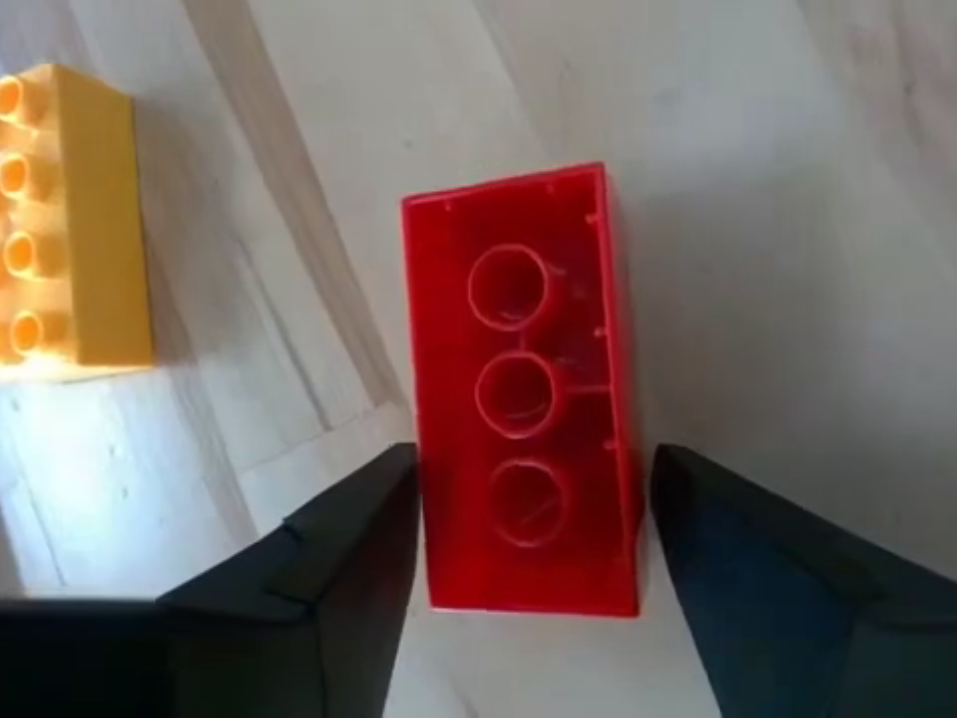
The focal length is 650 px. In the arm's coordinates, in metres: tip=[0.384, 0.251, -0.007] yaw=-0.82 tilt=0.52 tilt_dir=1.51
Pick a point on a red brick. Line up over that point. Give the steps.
Red brick: pixel (523, 389)
Where the gripper would land: (550, 477)
Error right in the picture ≈ 0.002 m
Error up in the picture ≈ 0.016 m
Picture right, in the arm's axes = (cos(yaw), sin(yaw)) = (cos(-0.82), sin(-0.82)) = (0.682, -0.731)
Picture up, in the arm's axes = (-sin(yaw), cos(yaw)) = (0.731, 0.682)
Move = error right · picture right + error up · picture up = 0.002 · (0.682, -0.731) + 0.016 · (0.731, 0.682) = (0.013, 0.009) m
Goal = tip + move = (0.384, 0.251) + (0.013, 0.009) = (0.397, 0.260) m
Distance to move = √(0.013² + 0.009²) = 0.016 m
Lined up before the move (within 0.02 m)? 0.016 < 0.02, so yes
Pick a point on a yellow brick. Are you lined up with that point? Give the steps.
Yellow brick: pixel (44, 220)
Where the gripper would land: (550, 477)
Error right in the picture ≈ -0.101 m
Error up in the picture ≈ 0.049 m
Picture right, in the arm's axes = (cos(yaw), sin(yaw)) = (cos(-0.82), sin(-0.82)) = (0.682, -0.731)
Picture up, in the arm's axes = (-sin(yaw), cos(yaw)) = (0.731, 0.682)
Move = error right · picture right + error up · picture up = -0.101 · (0.682, -0.731) + 0.049 · (0.731, 0.682) = (-0.033, 0.107) m
Goal = tip + move = (0.384, 0.251) + (-0.033, 0.107) = (0.351, 0.358) m
Distance to move = √((-0.033)² + 0.107²) = 0.112 m
Lined up (within 0.02 m)? 0.112 ≥ 0.02, so no
